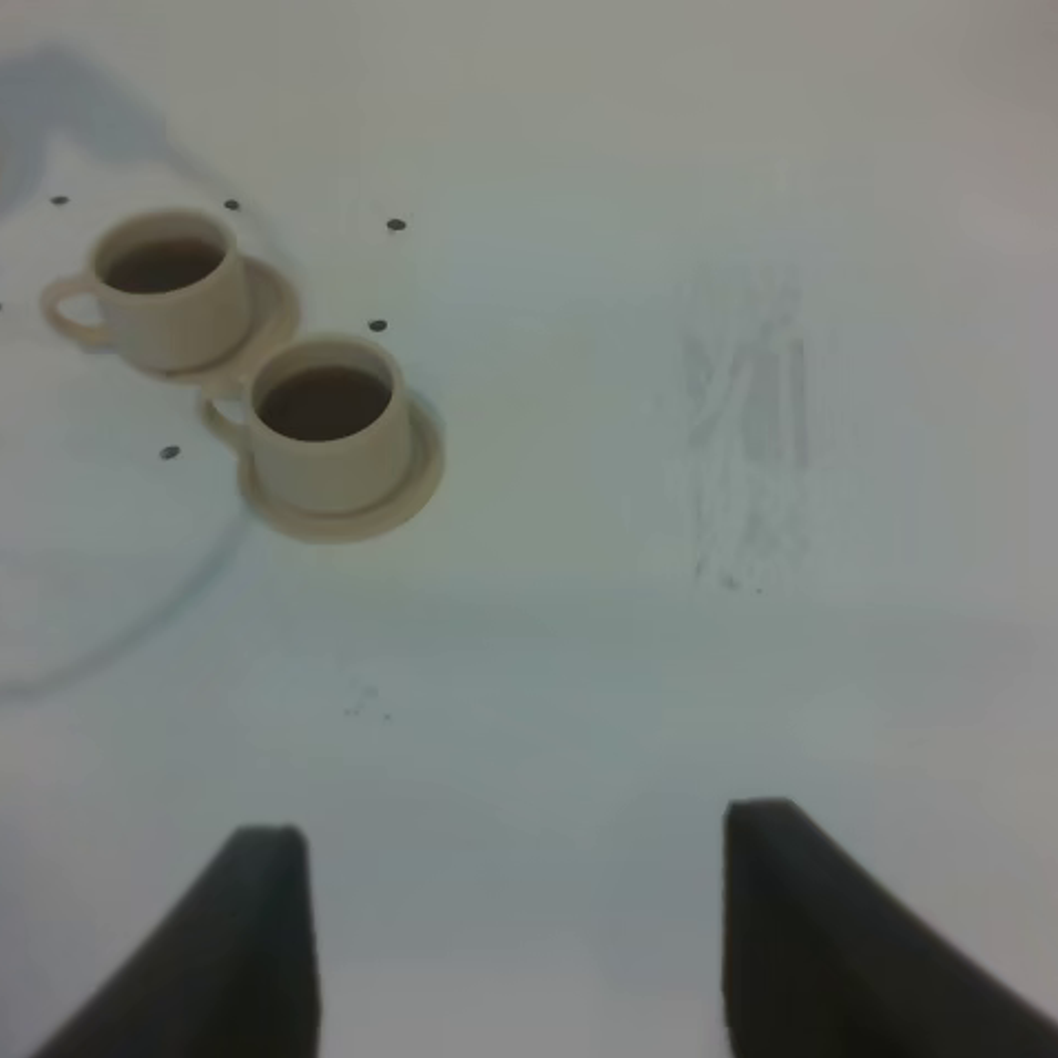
Sorting detections by x ascending, would the small tan teacup at [167, 277] come after or before an object sitting exactly at the image centre?
Answer:
Before.
Sorting detections by x descending, would the small tan teacup at [167, 277] come after or before an object sitting exactly at the image centre?
Answer:
After.
